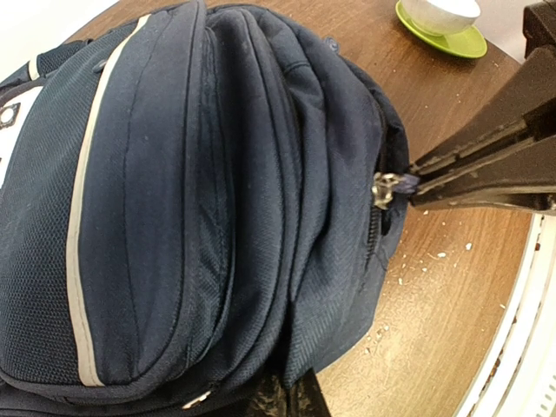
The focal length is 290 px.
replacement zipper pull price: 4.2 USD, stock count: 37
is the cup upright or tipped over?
The cup is upright.
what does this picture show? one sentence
A dark blue backpack lies on a wooden table with scattered crumbs, with gripper fingers at its zipper and a white cup on a green saucer nearby.
Can you tell me which is farther away, the white cup at (439,22) or the surface at (264,116)? Tell me briefly.
The more distant is the white cup at (439,22).
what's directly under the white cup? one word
Saucer
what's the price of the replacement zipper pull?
The replacement zipper pull costs 4.2 USD.
